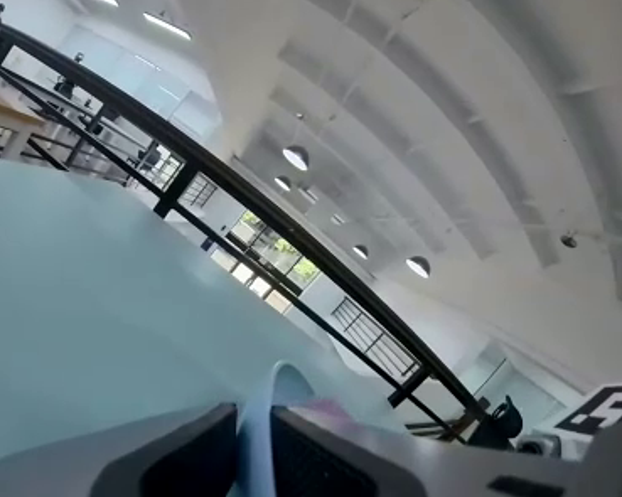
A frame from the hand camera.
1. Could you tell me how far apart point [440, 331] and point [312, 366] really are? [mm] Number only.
5559
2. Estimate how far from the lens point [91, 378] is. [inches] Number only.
5.2
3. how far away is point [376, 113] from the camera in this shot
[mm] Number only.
4086
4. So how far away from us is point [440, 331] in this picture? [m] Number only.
5.162
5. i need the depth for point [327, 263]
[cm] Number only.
96.5
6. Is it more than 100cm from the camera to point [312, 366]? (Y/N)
N
